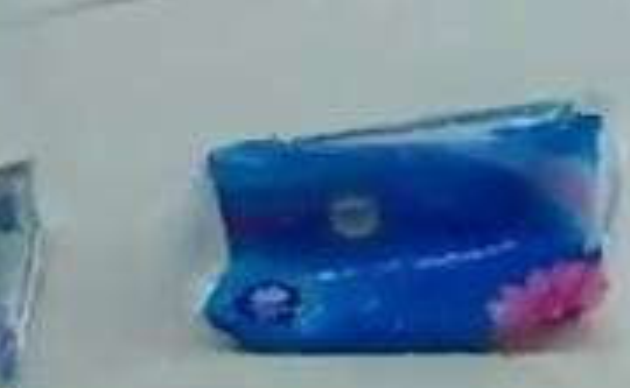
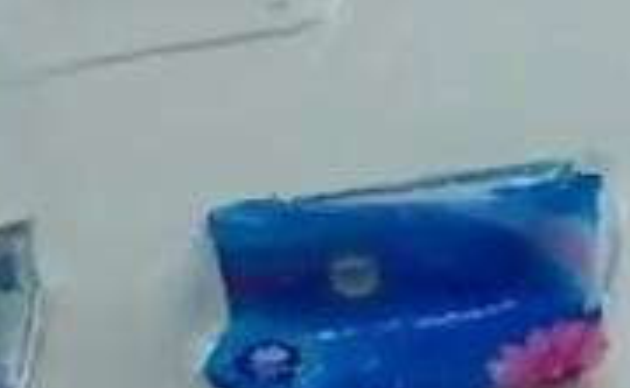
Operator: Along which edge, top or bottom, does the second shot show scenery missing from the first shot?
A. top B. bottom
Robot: A.
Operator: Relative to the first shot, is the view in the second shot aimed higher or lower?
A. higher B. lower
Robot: A.
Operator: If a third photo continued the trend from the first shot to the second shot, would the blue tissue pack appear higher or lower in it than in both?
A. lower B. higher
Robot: A.
